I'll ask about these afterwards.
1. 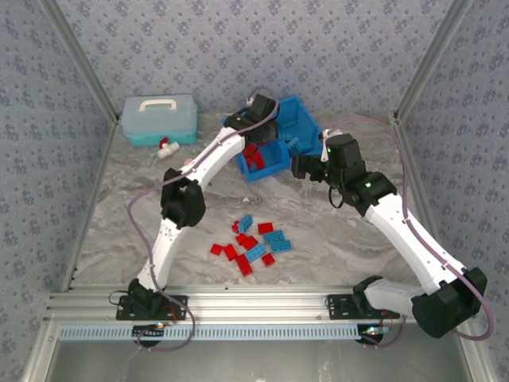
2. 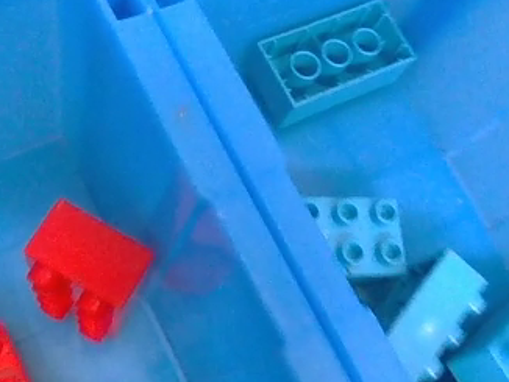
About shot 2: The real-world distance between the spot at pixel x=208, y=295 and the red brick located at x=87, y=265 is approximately 36 mm.
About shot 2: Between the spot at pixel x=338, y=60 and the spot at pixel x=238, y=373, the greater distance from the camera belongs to the spot at pixel x=338, y=60.
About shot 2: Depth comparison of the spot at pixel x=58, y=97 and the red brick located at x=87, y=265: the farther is the spot at pixel x=58, y=97.
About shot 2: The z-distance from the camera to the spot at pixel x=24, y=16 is 169 mm.
